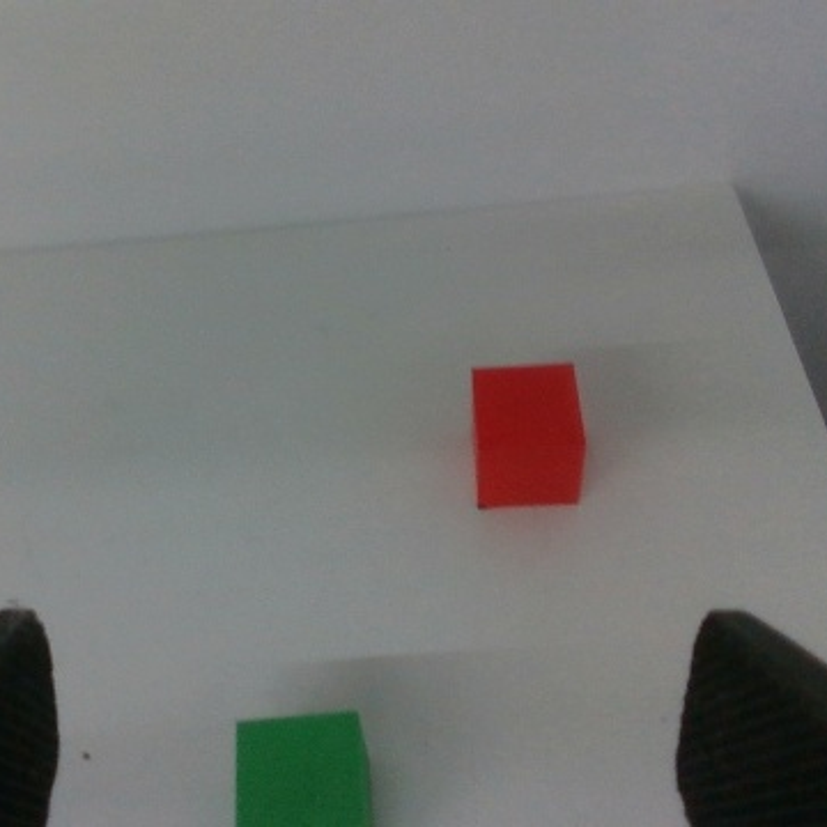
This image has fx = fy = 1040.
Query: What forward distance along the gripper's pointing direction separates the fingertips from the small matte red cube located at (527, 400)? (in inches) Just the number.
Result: 14.4
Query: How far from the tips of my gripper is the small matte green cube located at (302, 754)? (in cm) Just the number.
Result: 30.2
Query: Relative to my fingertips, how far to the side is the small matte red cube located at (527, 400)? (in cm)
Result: right: 9.5
